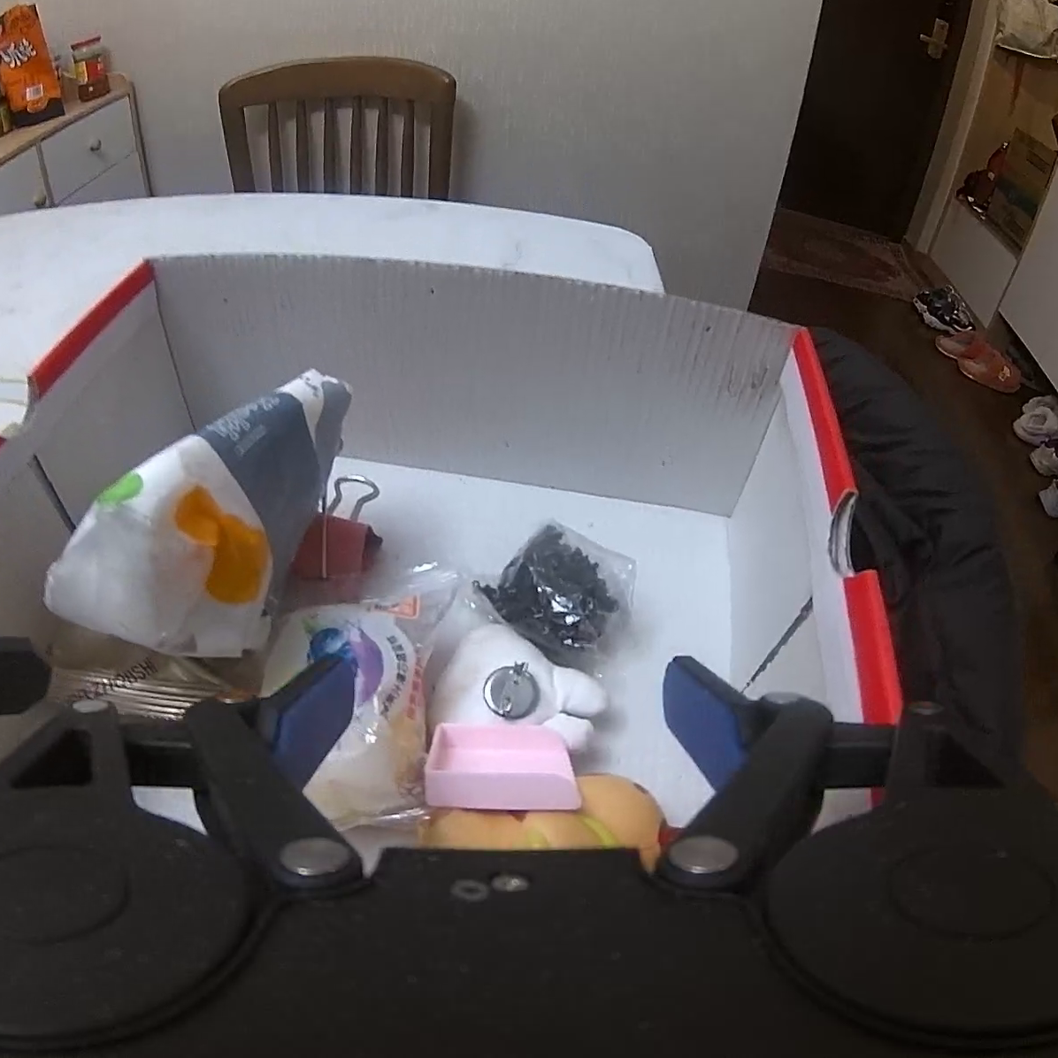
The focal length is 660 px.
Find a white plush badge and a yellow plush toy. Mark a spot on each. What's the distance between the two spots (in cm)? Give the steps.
White plush badge: at (518, 687), depth ~ 21.3 cm
Yellow plush toy: at (554, 820), depth ~ 15.5 cm
Offset in the image plane ~ 2.2 cm
Depth offset = 21.3 - 15.5 = 5.8 cm
Distance = sqrt(offset in the image plane**2 + depth offset**2) = sqrt(2.2**2 + 5.8**2) = 6.2 cm
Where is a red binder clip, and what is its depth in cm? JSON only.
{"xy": [341, 546], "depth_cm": 25.4}
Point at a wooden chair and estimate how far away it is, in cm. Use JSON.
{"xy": [341, 130], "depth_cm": 105.8}
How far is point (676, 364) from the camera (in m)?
0.25
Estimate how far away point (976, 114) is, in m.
1.79
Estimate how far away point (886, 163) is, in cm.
220.0
